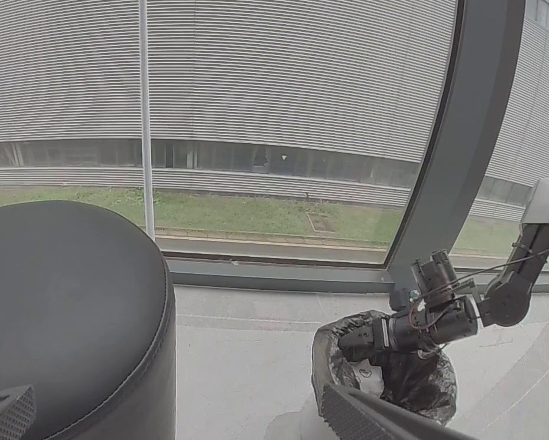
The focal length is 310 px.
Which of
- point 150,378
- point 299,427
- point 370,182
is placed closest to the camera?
point 150,378

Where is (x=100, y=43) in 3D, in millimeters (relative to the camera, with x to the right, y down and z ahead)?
(-340, -387, 529)

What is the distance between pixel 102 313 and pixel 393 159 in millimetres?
803

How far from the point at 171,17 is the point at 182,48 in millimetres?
68

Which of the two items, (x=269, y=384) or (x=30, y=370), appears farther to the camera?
(x=269, y=384)

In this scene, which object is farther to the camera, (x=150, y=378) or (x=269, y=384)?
(x=269, y=384)

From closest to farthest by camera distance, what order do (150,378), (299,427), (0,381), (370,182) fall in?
(0,381)
(150,378)
(299,427)
(370,182)

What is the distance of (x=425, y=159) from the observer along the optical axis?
32.63 inches

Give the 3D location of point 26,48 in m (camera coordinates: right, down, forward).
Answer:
(-0.514, -0.404, 0.480)

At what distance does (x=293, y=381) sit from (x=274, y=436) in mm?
139

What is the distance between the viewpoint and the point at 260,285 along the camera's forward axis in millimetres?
886

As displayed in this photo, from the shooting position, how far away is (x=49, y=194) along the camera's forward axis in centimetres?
67.8

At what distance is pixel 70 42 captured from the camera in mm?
507

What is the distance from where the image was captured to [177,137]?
68.4cm

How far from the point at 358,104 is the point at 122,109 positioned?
0.55 metres

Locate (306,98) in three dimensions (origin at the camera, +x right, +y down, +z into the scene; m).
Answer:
(0.082, -0.273, 0.698)

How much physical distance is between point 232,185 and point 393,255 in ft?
1.81

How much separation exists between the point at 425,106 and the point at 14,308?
900 mm

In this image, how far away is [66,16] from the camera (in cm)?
47.8

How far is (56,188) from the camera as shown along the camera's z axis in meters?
0.68

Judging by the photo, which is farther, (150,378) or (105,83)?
(105,83)

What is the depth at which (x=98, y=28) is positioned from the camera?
0.51 metres

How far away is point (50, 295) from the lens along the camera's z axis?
0.19m
